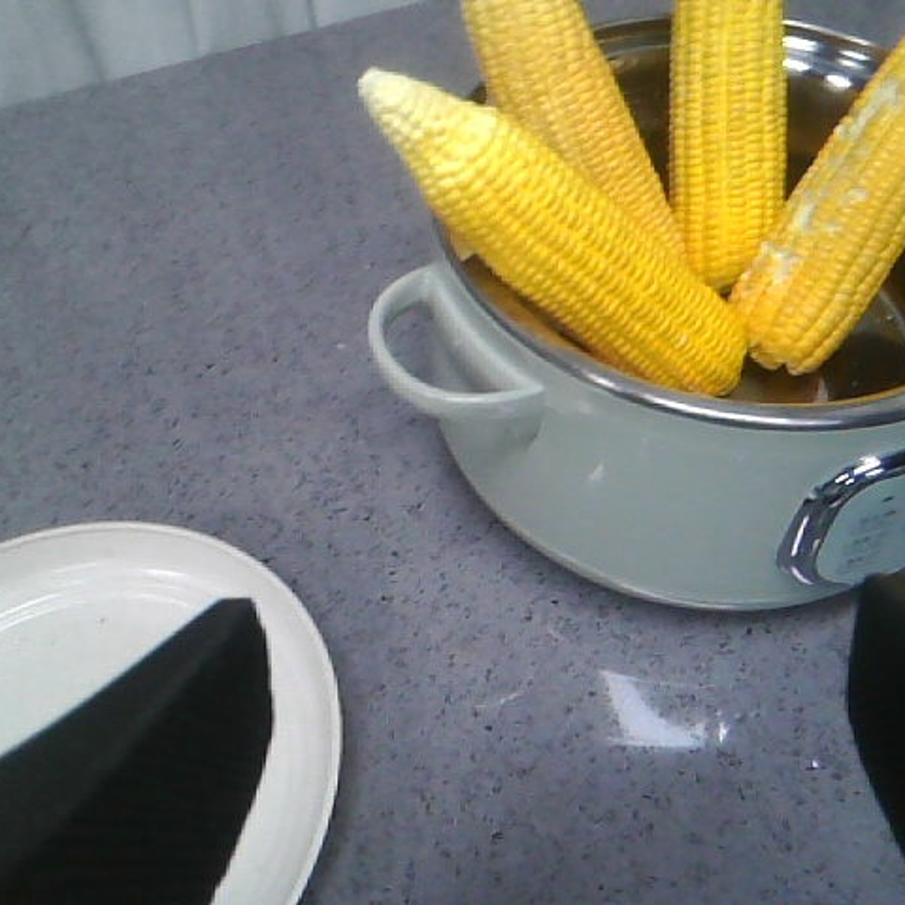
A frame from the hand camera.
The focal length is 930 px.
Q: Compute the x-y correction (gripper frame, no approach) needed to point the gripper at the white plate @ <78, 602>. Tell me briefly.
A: Move the gripper 18.7 centimetres left and 13.4 centimetres down.
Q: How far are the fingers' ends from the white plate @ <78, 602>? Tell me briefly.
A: 31.8 centimetres in a straight line.
